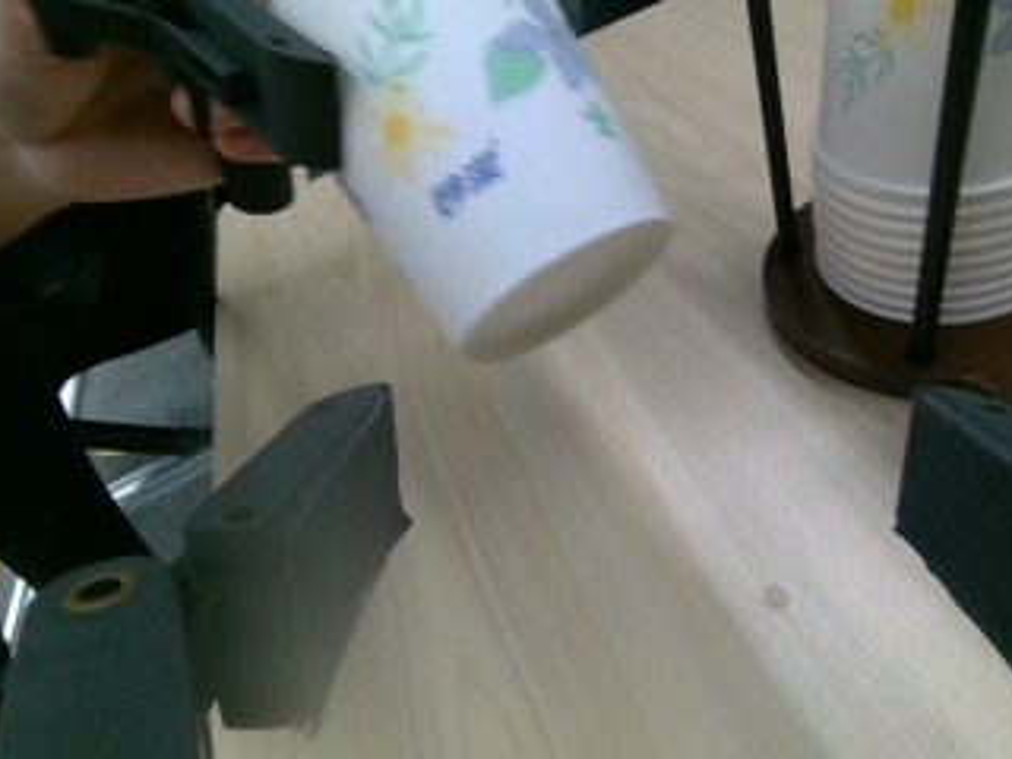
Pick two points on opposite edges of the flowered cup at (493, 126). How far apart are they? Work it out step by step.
True size ≈ 5.3 cm
Edges: (355, 200), (592, 74)
Size in the image = √((592 − 355)² + (200 − 74)²) = 268 px
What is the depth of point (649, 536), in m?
0.193
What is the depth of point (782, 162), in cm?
21.8
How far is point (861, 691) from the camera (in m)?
0.152
